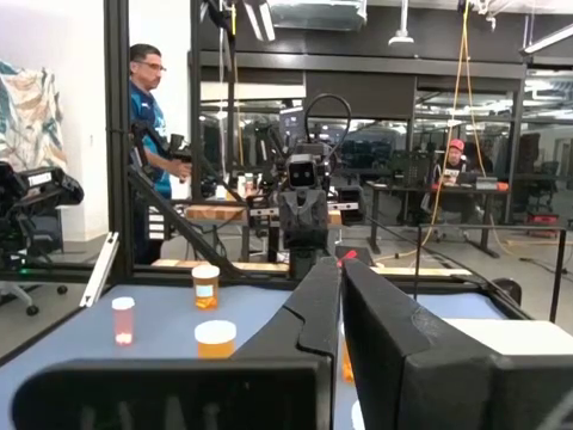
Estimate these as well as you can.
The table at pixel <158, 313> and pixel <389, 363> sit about 64 cm from each other.
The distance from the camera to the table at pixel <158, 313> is 65 cm.
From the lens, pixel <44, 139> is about 364 cm away.
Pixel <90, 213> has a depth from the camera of 389 cm.
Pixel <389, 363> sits 7 cm from the camera.
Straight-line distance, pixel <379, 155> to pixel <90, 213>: 306 cm.
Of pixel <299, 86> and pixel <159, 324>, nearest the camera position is pixel <159, 324>.
